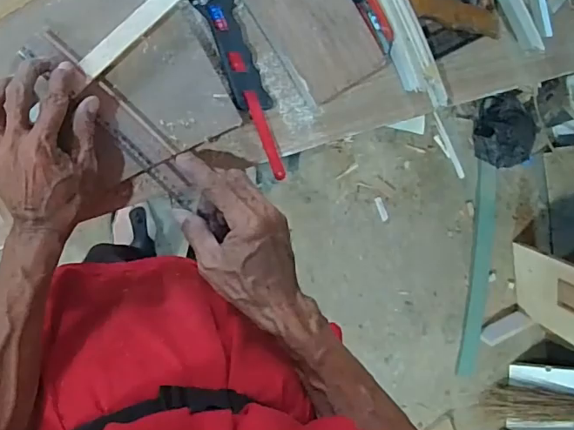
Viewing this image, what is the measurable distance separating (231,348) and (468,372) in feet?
4.632

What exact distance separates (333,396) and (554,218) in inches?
59.11

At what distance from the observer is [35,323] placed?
37.5cm

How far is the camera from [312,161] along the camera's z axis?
1.338m

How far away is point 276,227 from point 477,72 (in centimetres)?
31.7

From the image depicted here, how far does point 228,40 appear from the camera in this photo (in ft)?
1.579

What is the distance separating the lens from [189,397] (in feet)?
1.166

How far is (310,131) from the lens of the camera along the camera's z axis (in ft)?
1.716

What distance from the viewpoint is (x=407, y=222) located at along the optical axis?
1462mm

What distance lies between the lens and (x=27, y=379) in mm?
353

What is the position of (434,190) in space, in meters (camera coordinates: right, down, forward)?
(0.423, -0.071, 1.482)

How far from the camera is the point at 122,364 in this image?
38.5 cm

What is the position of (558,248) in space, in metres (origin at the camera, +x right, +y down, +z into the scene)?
(0.942, 0.087, 1.655)

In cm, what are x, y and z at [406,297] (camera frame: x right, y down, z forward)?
(34.7, 22.0, 148.4)

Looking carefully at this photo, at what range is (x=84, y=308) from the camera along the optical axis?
0.481 meters
